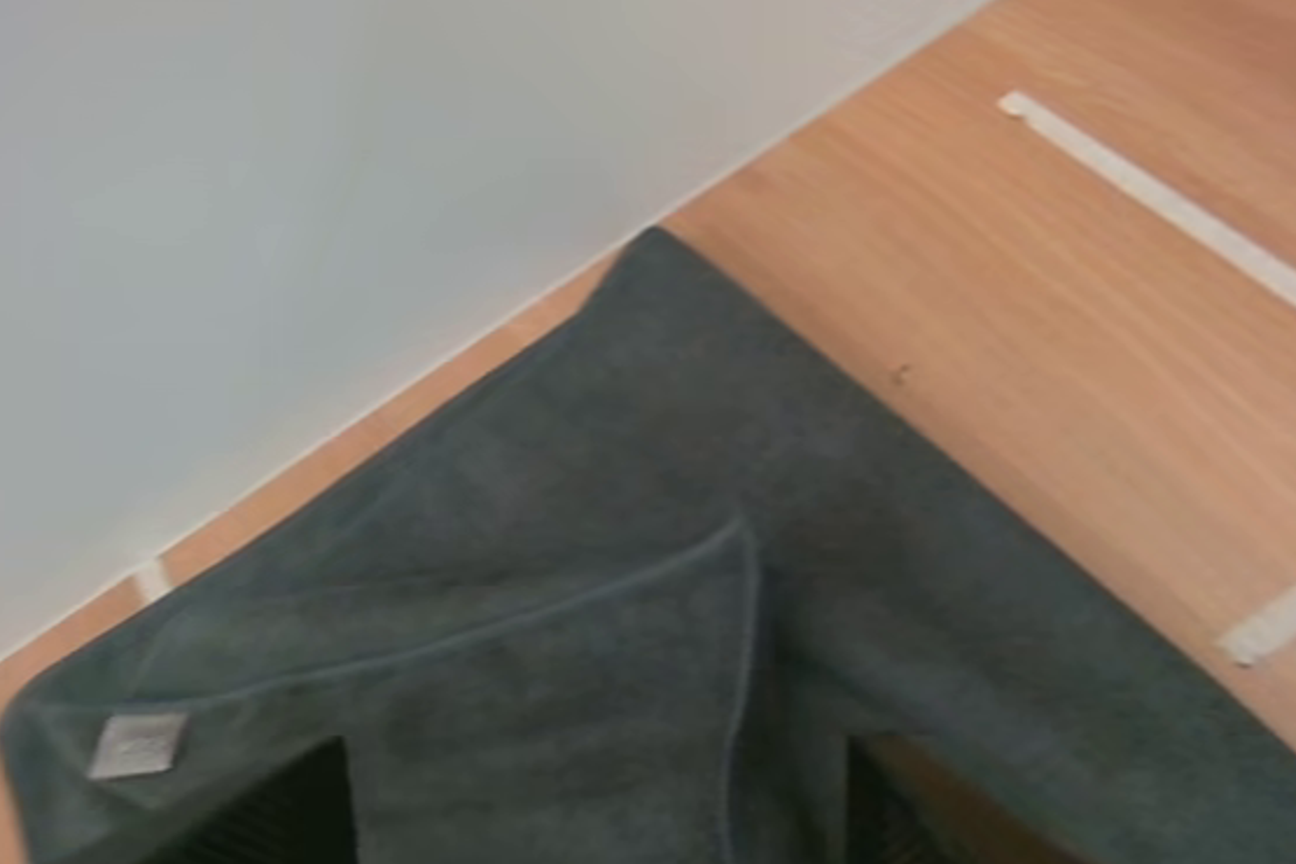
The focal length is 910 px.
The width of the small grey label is 0.9 inches.
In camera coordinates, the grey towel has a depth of 12.7 inches.
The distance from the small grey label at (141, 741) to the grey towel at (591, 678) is 7.5 inches.
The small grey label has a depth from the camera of 14.1 inches.
